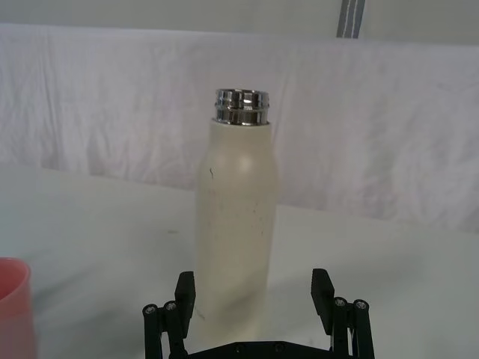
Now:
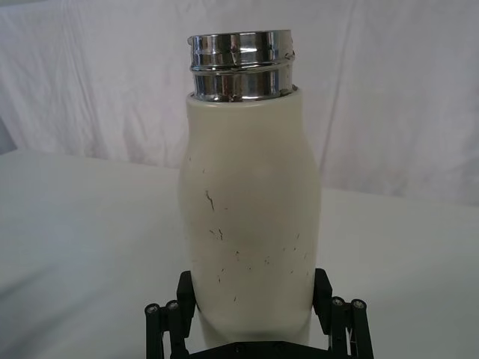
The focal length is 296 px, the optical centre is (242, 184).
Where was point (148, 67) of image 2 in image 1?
[120, 94]
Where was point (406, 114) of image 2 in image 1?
[325, 149]
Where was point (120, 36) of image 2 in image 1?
[96, 65]
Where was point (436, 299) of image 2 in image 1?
[339, 271]
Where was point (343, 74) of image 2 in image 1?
[281, 116]
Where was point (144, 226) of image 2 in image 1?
[116, 225]
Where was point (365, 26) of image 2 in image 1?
[297, 84]
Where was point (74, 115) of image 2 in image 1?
[36, 129]
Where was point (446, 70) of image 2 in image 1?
[349, 121]
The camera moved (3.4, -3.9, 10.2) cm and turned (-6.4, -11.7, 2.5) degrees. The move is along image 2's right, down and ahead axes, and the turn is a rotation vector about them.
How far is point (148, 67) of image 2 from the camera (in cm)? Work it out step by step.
Same point in image 1: (120, 94)
Lens distortion: small
Without the rotation = (120, 94) rotated by (6.4, 11.7, -2.5) degrees = (178, 67)
Parallax in x = 178 - 148 = 30 px
Pixels from centre = 178 - 242 = -64 px
Depth = (focal length * move right - pixels from centre * move ahead) / parallax = (296 * 3.4 - (-64) * 10.2) / 30 = (1006.4 - (-652.8)) / 30 = 1659.2 / 30 = 55.3 cm
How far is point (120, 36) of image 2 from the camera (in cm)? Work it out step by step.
Same point in image 1: (96, 65)
Lens distortion: small
Without the rotation = (96, 65) rotated by (6.4, 11.7, -2.5) degrees = (155, 41)
Parallax in x = 155 - 120 = 35 px
Pixels from centre = 155 - 242 = -87 px
Depth = (focal length * move right - pixels from centre * move ahead) / parallax = (296 * 3.4 - (-87) * 10.2) / 35 = (1006.4 - (-887.4)) / 35 = 1893.8 / 35 = 54.1 cm
